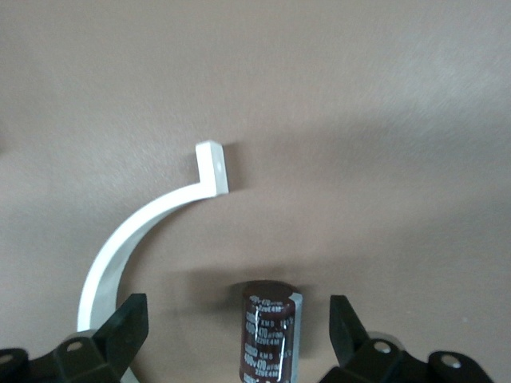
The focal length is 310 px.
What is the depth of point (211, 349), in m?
0.178
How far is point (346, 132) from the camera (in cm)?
15.7
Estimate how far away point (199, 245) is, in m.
0.170
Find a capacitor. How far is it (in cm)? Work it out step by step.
Pixel: (271, 331)
Edges: (242, 330), (299, 333)
Span in the image = sqrt((299 - 242)**2 + (333 - 330)**2) = 57 px
True span ~ 2.8 cm
Distance = focal length * true span / span in the image = 310 * 2.8 / 57 = 15.2 cm
